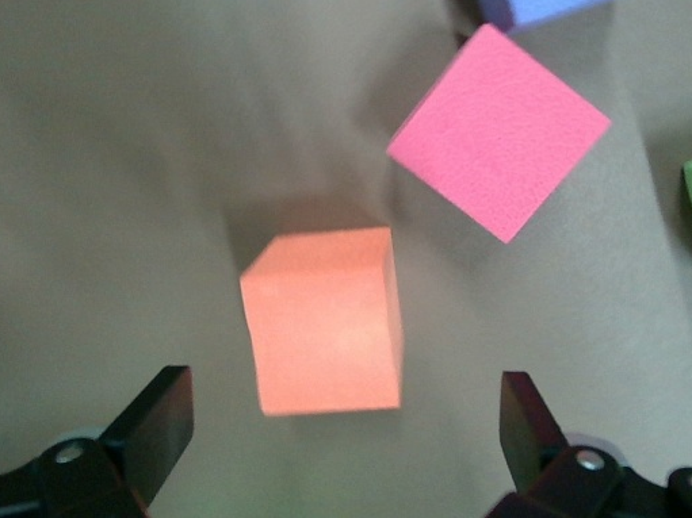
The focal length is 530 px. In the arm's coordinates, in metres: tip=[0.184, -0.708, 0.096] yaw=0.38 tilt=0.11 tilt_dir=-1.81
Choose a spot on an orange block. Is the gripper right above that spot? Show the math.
Orange block: pixel (320, 291)
Going straight down, the gripper lands at: (359, 345)
Gap right in the picture ≈ -0.014 m
Gap up in the picture ≈ 0.022 m
Picture right, in the arm's axes = (cos(yaw), sin(yaw)) = (cos(0.38), sin(0.38)) = (0.929, 0.371)
Picture up, in the arm's axes = (-sin(yaw), cos(yaw)) = (-0.371, 0.929)
Move = gap right × picture right + gap up × picture up = -0.014 × (0.929, 0.371) + 0.022 × (-0.371, 0.929) = (-0.021, 0.015) m
New position = tip + move = (0.184, -0.708) + (-0.021, 0.015) = (0.163, -0.693) m
Distance to move = √((-0.021)² + 0.015²) = 0.026 m
Lined up (within 0.02 m)? 0.026 ≥ 0.02, so no
